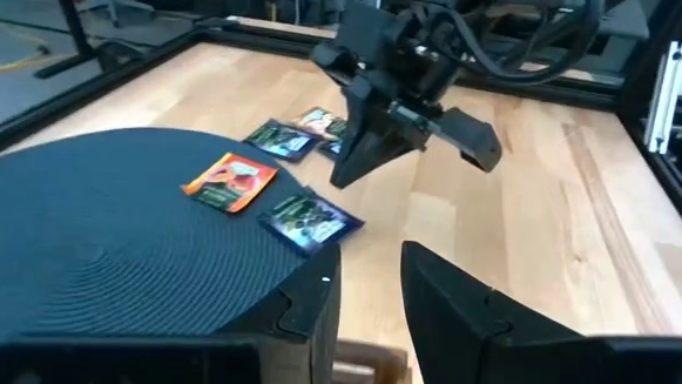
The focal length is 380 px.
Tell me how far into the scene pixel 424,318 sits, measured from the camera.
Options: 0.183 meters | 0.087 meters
0.087 meters
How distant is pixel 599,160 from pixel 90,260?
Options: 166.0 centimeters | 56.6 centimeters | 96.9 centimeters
56.6 centimeters
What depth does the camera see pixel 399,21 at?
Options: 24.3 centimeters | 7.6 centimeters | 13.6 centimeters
24.3 centimeters
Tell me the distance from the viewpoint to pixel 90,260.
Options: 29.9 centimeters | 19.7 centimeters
29.9 centimeters
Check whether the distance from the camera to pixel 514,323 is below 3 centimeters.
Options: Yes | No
No
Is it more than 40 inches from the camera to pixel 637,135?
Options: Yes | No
No
